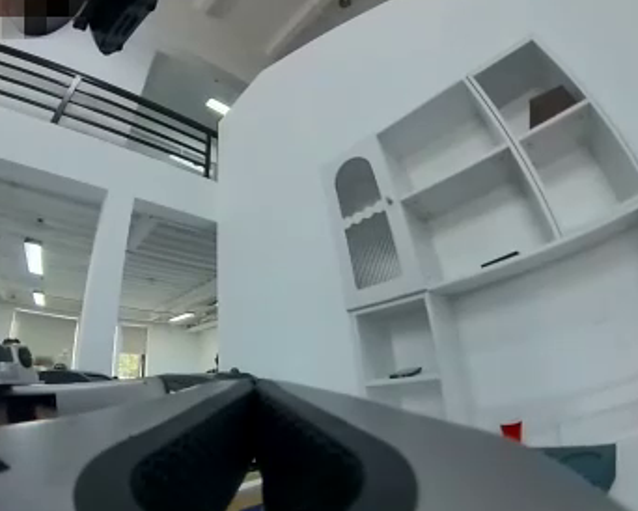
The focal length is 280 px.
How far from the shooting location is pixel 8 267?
8.070 ft

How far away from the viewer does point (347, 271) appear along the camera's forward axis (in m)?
1.001

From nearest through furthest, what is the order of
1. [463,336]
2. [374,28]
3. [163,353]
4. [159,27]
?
[463,336] → [374,28] → [159,27] → [163,353]

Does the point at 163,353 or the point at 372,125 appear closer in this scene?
the point at 372,125

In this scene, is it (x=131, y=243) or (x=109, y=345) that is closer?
(x=109, y=345)

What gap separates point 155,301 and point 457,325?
468.2 cm

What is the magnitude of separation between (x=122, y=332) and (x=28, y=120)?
5.330m

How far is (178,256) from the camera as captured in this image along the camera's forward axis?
2.936 meters

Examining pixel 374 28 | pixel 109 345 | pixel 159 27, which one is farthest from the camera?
pixel 159 27

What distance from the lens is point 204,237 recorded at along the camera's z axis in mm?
2657

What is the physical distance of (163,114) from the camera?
91.09 inches

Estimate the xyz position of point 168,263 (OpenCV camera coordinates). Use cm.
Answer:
(-179.6, 12.1, 307.6)

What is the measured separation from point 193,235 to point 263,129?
1.279 m

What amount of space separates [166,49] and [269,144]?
2154 millimetres

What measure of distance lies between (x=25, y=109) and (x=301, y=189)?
93.18 inches

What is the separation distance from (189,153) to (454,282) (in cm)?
270.5

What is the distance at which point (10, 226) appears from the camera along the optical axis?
1798 mm

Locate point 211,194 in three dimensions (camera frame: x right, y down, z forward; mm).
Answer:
(-906, -519, 2241)

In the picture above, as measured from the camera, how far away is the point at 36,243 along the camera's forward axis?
1809 mm

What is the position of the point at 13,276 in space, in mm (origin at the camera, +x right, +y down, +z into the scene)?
(-4461, 421, 2701)

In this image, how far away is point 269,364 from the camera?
1494 mm

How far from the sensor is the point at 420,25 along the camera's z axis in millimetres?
1246

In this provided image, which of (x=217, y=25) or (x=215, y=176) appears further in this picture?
(x=217, y=25)
